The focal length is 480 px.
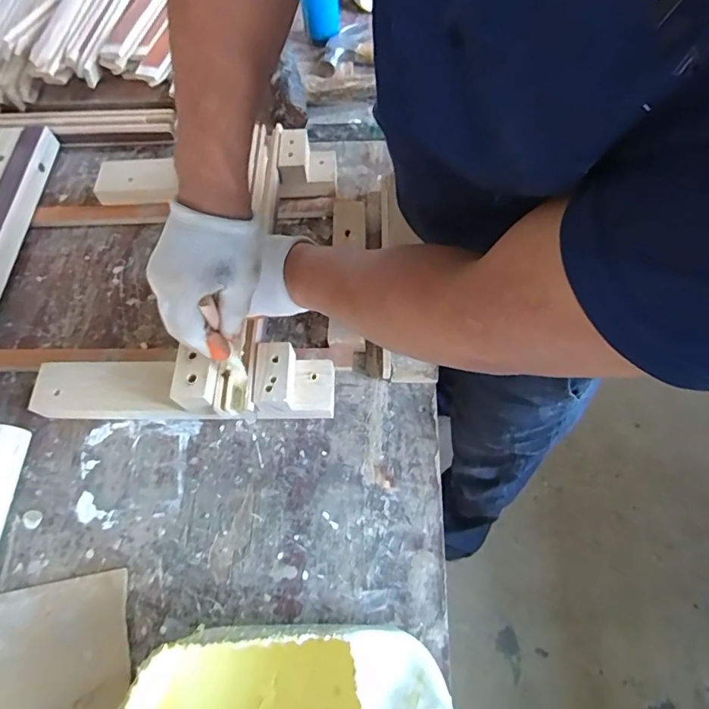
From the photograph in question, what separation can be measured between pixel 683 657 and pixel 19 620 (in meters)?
1.242

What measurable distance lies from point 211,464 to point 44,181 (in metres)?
0.507

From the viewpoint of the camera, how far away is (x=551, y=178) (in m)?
0.185

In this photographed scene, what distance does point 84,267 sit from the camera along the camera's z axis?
66.0cm

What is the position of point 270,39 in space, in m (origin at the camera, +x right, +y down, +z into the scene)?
(-0.059, -0.220, 0.335)

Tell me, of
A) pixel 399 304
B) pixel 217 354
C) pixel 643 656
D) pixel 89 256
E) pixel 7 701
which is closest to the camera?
pixel 399 304

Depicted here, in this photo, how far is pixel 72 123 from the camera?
73.4 cm

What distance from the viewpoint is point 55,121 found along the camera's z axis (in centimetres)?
73.0

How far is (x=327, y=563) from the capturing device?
1.599ft

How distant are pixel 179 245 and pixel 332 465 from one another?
0.290 meters

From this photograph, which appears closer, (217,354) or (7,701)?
(217,354)

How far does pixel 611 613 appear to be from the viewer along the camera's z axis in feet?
3.532

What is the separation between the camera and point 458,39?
0.216 meters

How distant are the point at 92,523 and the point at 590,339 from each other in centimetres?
52.7

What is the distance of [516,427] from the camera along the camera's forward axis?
24.12 inches

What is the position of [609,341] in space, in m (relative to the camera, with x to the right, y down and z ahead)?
(0.100, -0.005, 0.188)

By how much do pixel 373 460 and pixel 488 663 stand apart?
0.799 m

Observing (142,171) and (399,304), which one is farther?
(142,171)

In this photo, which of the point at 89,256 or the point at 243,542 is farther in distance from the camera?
the point at 89,256

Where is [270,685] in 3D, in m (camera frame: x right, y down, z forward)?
(-0.076, 0.299, 0.433)

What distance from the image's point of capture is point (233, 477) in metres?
0.529

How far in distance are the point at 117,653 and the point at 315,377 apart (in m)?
0.327

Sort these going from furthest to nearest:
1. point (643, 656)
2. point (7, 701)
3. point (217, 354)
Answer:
point (643, 656) > point (7, 701) > point (217, 354)
